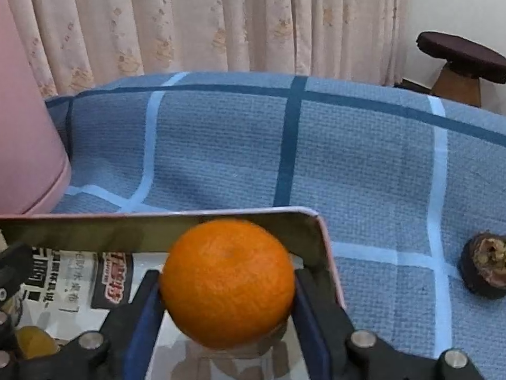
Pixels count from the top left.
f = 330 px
in terms of distance from the camera, is the blue checked cloth at (405, 174) farther or closer than the whole orange at (229, 277)? Farther.
Would the whole orange at (229, 277) turn out narrow enough for fingers spreading to 3 centimeters? Return a boolean. False
When the blue checked cloth at (405, 174) is moved to the whole orange at (229, 277), does it go right or left in the photo? Left.
For moving the blue checked cloth at (405, 174) to the whole orange at (229, 277), state the direction in the image: up or down. Down.
